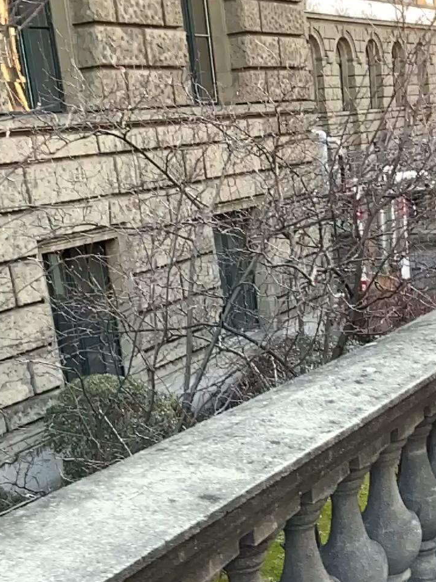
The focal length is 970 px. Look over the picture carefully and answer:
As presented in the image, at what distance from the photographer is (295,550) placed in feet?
7.12

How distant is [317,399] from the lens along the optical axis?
2230mm

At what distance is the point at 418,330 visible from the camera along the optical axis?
2938 mm

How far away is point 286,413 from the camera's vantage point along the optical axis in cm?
213

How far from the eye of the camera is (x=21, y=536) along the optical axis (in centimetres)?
149

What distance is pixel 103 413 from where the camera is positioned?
9.18 feet

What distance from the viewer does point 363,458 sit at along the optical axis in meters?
2.43

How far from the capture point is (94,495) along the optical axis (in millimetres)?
1658
